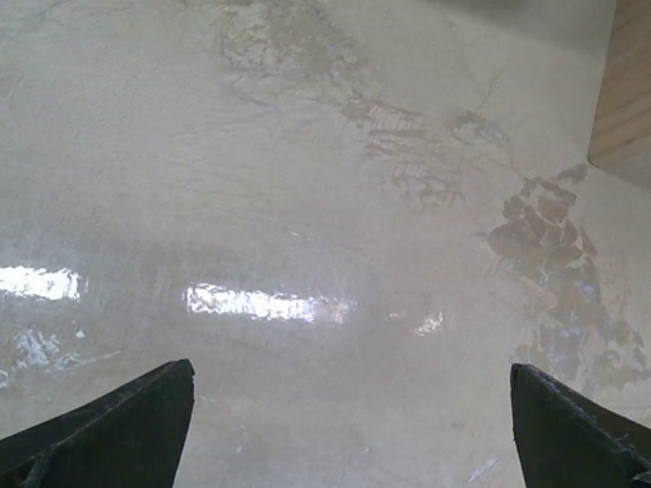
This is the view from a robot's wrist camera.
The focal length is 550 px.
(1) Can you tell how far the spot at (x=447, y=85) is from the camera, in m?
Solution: about 0.375 metres
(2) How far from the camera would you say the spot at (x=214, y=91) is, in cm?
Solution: about 32.0 centimetres
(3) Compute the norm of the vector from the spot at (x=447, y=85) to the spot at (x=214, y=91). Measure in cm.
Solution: about 15.8 centimetres
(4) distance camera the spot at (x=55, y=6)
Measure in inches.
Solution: about 11.9 inches
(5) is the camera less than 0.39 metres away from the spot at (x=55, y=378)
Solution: yes
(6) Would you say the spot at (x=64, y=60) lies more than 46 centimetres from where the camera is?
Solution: no
